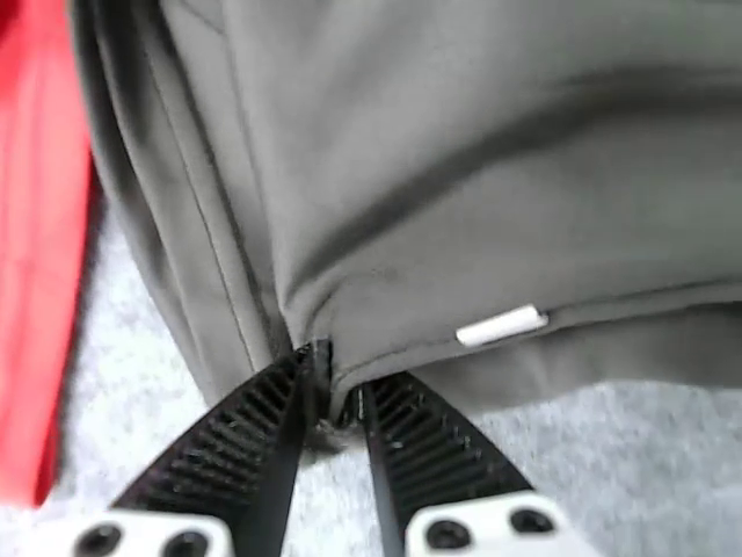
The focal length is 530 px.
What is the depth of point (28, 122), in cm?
12.7
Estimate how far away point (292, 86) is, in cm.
13.6
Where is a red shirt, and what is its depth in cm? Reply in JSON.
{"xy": [35, 232], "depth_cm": 13.1}
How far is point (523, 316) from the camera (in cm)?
13.4
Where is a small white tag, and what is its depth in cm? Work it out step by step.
Pixel: (501, 327)
Endpoints: (458, 341), (543, 313)
Size in pixels = √((543 − 458)² + (341 − 313)²) = 89 px
Real size ≈ 2.3 cm
Depth = focal length × real size / size in pixels = 530 × 2.3 / 89 = 13.7 cm
